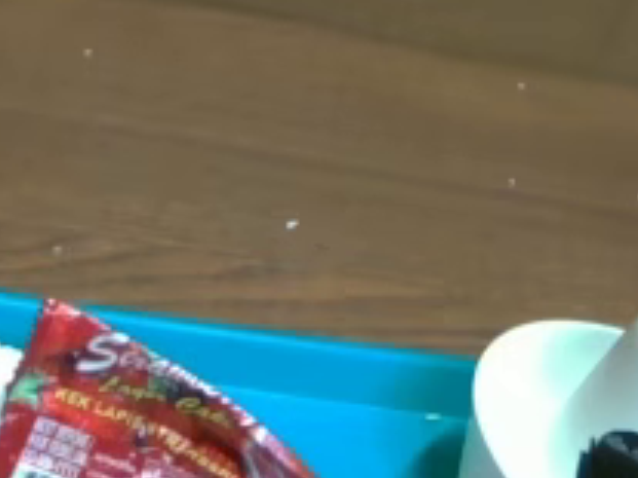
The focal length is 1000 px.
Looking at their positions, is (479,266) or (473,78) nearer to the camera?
(479,266)

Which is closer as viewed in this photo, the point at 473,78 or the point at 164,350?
the point at 164,350

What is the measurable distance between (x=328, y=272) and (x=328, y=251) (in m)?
0.015

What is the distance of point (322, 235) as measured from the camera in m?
0.448

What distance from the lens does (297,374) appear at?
35.9 cm

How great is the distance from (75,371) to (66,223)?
0.132 metres

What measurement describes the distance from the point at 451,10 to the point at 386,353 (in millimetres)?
334

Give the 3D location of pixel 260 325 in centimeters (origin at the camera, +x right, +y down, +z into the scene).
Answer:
(-2.3, 3.2, 38.8)

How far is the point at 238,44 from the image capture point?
580mm

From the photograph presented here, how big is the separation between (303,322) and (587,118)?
30.2 centimetres

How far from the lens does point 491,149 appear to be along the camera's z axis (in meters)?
0.563

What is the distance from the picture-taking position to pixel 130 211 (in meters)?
0.417

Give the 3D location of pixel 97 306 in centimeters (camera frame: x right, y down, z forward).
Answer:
(-8.0, 2.5, 35.9)

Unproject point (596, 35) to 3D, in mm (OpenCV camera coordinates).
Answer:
(171, -130, 672)

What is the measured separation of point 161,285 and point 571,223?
0.742 ft

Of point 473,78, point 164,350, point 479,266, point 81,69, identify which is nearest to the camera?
point 164,350

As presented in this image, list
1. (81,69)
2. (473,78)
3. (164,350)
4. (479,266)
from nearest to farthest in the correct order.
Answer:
1. (164,350)
2. (479,266)
3. (81,69)
4. (473,78)

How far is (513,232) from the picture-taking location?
0.497m

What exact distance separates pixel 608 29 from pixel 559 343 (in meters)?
0.379

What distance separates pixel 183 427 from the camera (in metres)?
0.288

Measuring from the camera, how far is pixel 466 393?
14.91 inches

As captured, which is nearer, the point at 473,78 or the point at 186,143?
the point at 186,143

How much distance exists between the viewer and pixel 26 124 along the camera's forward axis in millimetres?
447
